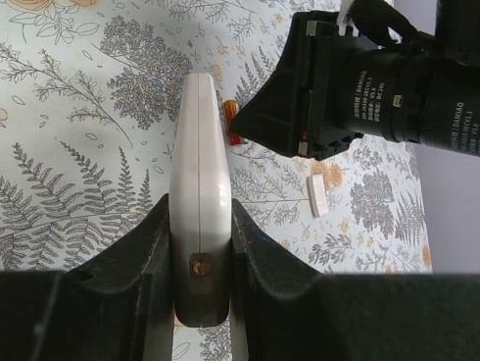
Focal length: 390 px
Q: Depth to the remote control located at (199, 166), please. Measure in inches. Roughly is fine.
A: 4 inches.
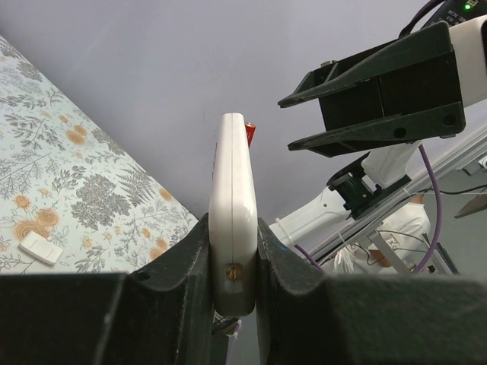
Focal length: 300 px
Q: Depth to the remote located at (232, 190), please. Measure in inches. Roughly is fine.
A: 4 inches.
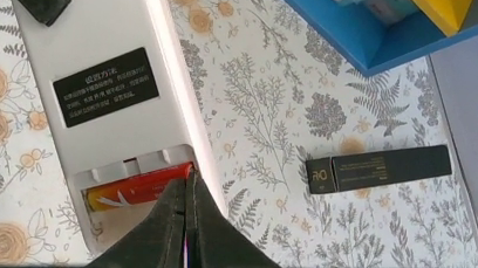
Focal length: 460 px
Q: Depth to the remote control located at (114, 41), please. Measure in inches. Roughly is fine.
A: 6 inches.
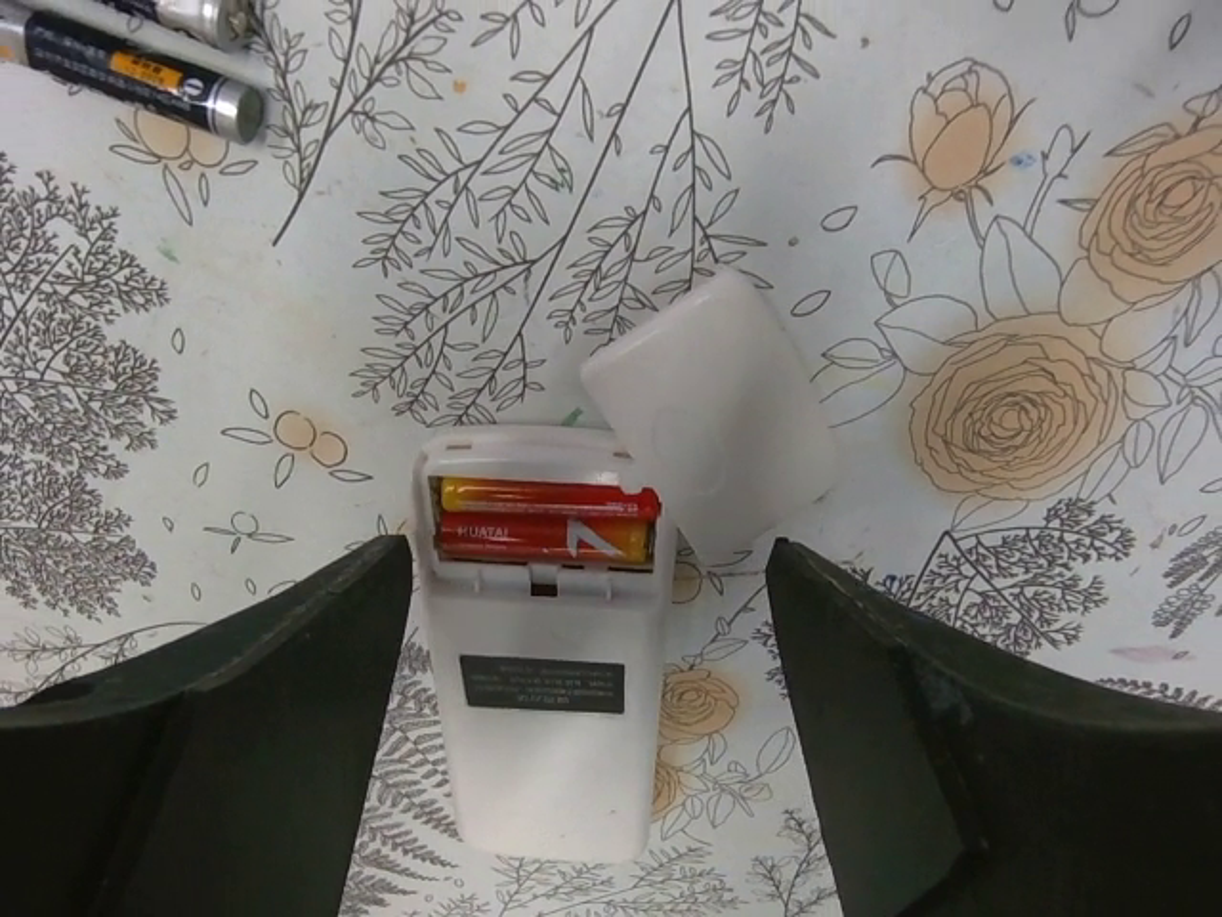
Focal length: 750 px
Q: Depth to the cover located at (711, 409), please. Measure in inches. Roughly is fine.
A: 6 inches.
